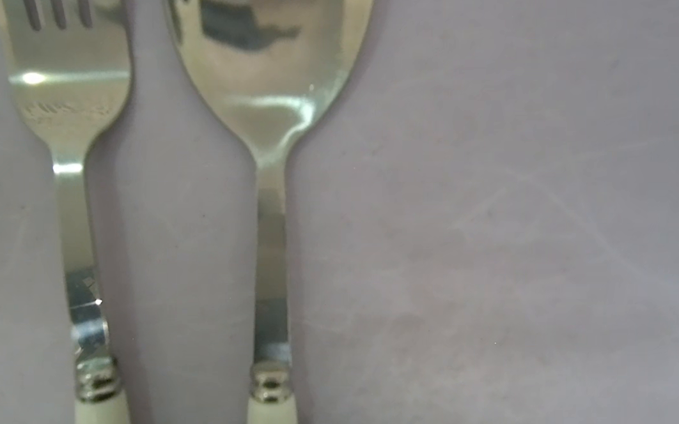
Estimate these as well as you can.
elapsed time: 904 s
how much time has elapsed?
904 seconds have elapsed.

how about the point at (11, 50), is it farther than 1 inch from the camera
Yes or no?
yes

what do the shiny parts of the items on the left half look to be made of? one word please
metal

Has the point at (594, 301) got more than 3 inches of space between it and the camera? Yes or no?
yes

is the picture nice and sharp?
not really, it looks a bit soft and blurry.

Depth reading at the spot at (78, 253)? (in inches) Use a full sentence.
From where the picture was taken, the spot at (78, 253) is about 3.1 inches away.

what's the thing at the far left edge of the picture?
a fork

